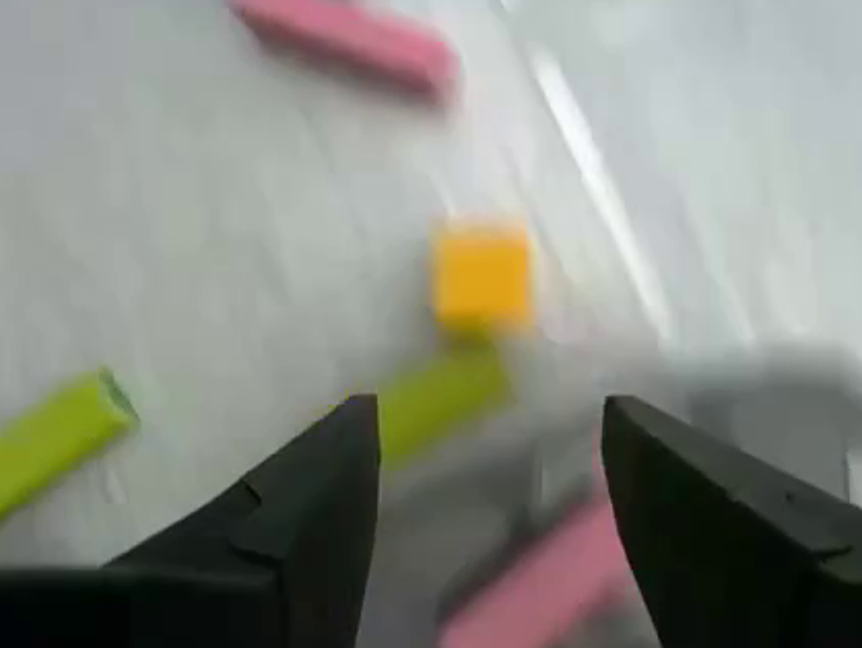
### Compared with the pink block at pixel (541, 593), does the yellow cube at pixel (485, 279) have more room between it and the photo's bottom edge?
Yes

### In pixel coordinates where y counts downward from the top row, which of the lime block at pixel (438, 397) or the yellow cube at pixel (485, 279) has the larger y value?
The lime block

